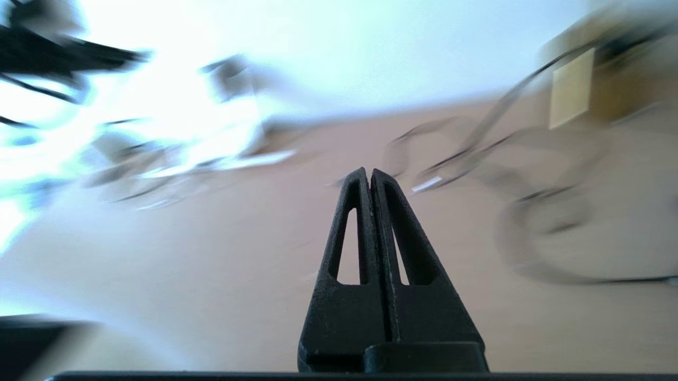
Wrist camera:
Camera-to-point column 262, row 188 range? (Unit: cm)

It's about 68.9cm away.

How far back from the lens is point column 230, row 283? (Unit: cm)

Point column 230, row 283 sits about 55.9cm away.

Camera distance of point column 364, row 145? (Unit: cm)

Somewhere near 63.5cm.

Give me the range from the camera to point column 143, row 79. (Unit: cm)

I'd estimate 85.7cm.

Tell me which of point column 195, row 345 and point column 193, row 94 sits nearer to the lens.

The closer one is point column 195, row 345.

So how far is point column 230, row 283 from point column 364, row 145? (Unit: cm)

~33.1cm

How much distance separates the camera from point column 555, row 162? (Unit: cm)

Approximately 44.3cm.

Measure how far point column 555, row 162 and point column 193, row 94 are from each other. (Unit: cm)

~78.3cm

